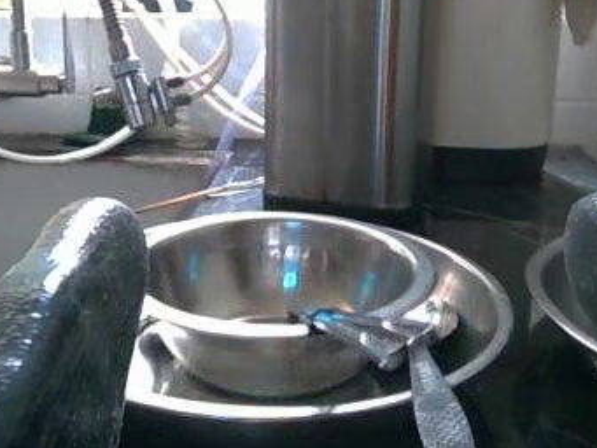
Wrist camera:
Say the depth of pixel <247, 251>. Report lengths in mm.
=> 316 millimetres, roughly.
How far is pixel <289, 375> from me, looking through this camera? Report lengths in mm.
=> Roughly 244 millimetres from the viewpoint.
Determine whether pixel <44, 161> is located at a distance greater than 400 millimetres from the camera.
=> yes
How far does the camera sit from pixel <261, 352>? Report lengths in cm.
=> About 23.9 centimetres.
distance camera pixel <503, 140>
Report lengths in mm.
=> I'd estimate 569 millimetres.
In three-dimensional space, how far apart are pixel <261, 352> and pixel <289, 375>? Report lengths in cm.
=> Estimated: 1.4 centimetres.
